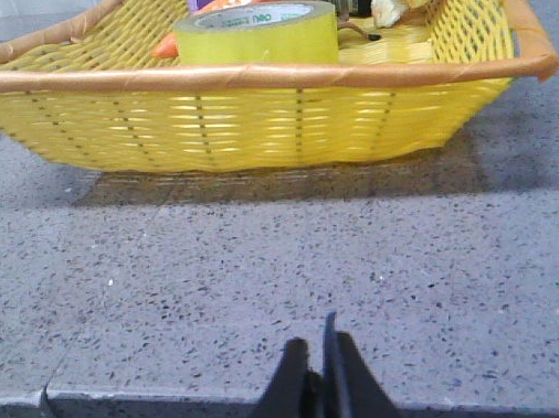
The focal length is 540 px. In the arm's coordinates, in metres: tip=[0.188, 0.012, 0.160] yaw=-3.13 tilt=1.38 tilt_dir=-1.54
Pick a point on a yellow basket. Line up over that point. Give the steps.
Yellow basket: pixel (238, 116)
Where the gripper would land: below the image
Gap right in the image ≈ -0.038 m
Gap up in the image ≈ 0.163 m
Image right, in the arm's axes = (cos(yaw), sin(yaw)) = (cos(-3.13), sin(-3.13)) = (-1.000, -0.012)
Image up, in the arm's axes = (-sin(yaw), cos(yaw)) = (0.012, -1.000)
Move = gap right × image right + gap up × image up = -0.038 × (-1.000, -0.012) + 0.163 × (0.012, -1.000) = (0.040, -0.163) m
Goal = tip + move = (0.188, 0.012) + (0.040, -0.163) = (0.228, -0.151) m
Distance to move = √(0.040² + (-0.163)²) = 0.168 m
Already lined up (within 0.02 m)? 0.168 ≥ 0.02, so no
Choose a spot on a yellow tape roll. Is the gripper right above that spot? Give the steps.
Yellow tape roll: pixel (259, 33)
Where the gripper would land: below the image
Gap right in the image ≈ -0.033 m
Gap up in the image ≈ 0.256 m
Image right, in the arm's axes = (cos(yaw), sin(yaw)) = (cos(-3.13), sin(-3.13)) = (-1.000, -0.012)
Image up, in the arm's axes = (-sin(yaw), cos(yaw)) = (0.012, -1.000)
Move = gap right × image right + gap up × image up = -0.033 × (-1.000, -0.012) + 0.256 × (0.012, -1.000) = (0.036, -0.256) m
Goal = tip + move = (0.188, 0.012) + (0.036, -0.256) = (0.224, -0.244) m
Distance to move = √(0.036² + (-0.256)²) = 0.259 m
Lined up (within 0.02 m)? 0.259 ≥ 0.02, so no
